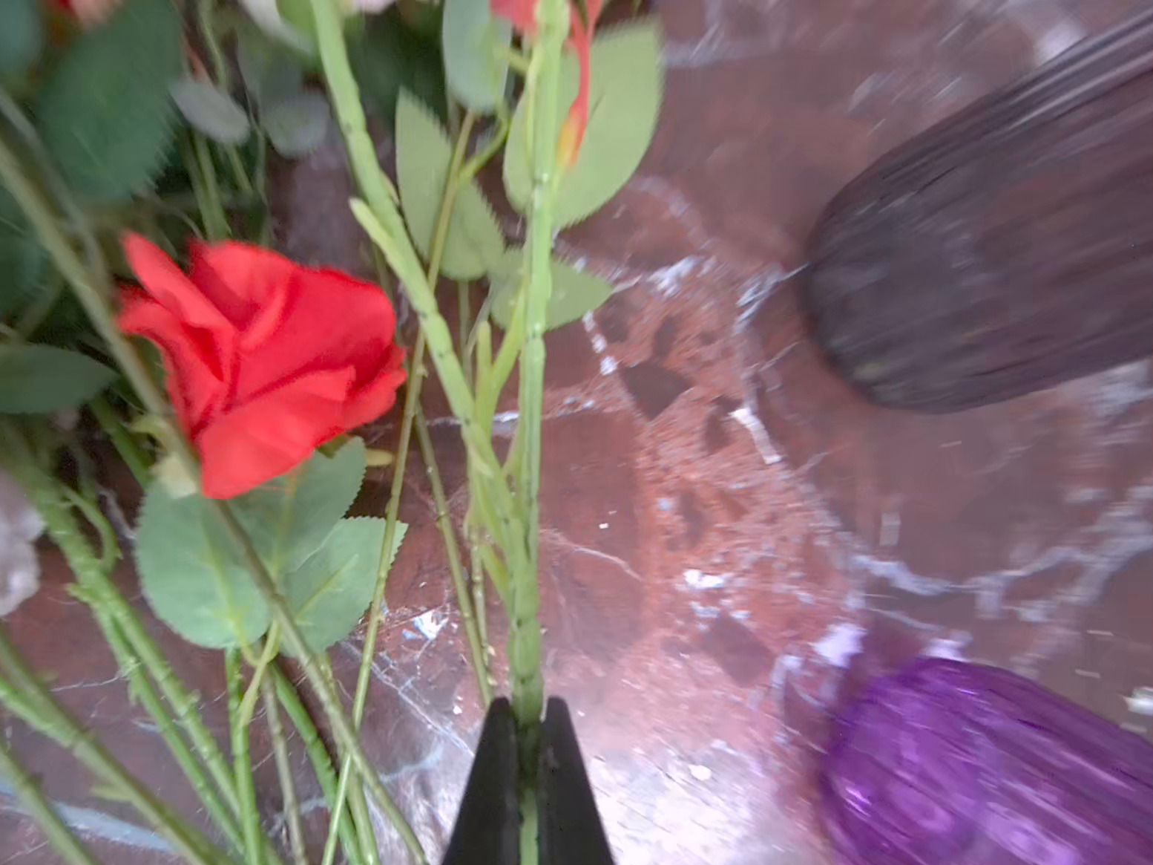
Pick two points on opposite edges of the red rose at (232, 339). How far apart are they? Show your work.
Physical span ~ 5.3 cm
Opposite edges: (167, 373), (354, 279)
Span in the image = sqrt((354 - 167)**2 + (373 - 279)**2) = 209 px
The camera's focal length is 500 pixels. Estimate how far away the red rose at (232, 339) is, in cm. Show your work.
Distance from the camera = focal length * physical span / span in the image = 500 * 5.3 / 209 = 12.7 cm
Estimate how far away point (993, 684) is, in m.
0.194
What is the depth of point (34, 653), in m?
0.177
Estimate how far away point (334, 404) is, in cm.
12.2
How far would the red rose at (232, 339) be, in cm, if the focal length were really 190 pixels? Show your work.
Distance from the camera = focal length * physical span / span in the image = 190 * 5.3 / 209 = 4.8 cm
